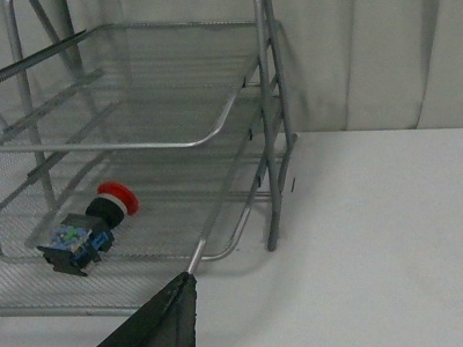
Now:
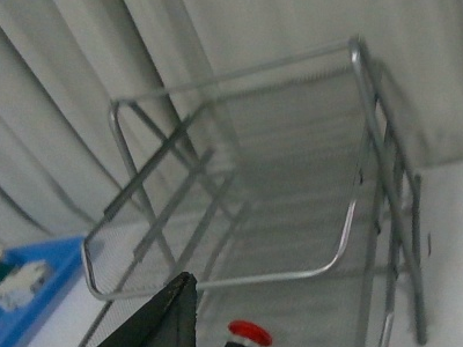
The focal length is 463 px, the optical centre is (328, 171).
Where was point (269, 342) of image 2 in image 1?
[134, 208]
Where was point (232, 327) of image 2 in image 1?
[100, 189]
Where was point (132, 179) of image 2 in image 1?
[16, 63]
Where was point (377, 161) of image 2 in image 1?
[260, 84]
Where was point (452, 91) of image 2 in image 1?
[335, 63]
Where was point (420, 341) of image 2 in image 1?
[270, 249]
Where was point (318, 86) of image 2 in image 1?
[219, 31]
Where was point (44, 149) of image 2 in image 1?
out of view
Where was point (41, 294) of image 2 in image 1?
out of view
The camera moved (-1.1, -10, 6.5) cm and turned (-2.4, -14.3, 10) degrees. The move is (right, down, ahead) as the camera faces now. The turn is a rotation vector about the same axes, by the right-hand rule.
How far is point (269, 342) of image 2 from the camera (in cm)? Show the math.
In image 1: (134, 208)
Lens distortion: small
Without the rotation = (134, 208) rotated by (2.4, 14.3, -10) degrees = (266, 208)
Shift in y = 208 − 342 = -134 px
Pixels from centre = 208 − 171 = 37 px
Depth = (focal length × move down − pixels from centre × move ahead) / shift = (463 × (-10) − 37 × 6.5) / (-134) = (-4630 − 240.5) / (-134) = -4870.5 / (-134) = 36.3 cm
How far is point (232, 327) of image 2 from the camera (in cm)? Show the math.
In image 1: (100, 189)
Lens distortion: small
Without the rotation = (100, 189) rotated by (2.4, 14.3, -10) degrees = (234, 195)
Shift in y = 195 − 327 = -132 px
Pixels from centre = 195 − 171 = 24 px
Depth = (focal length × move down − pixels from centre × move ahead) / shift = (463 × (-10) − 24 × 6.5) / (-132) = (-4630 − 156) / (-132) = -4786 / (-132) = 36.3 cm
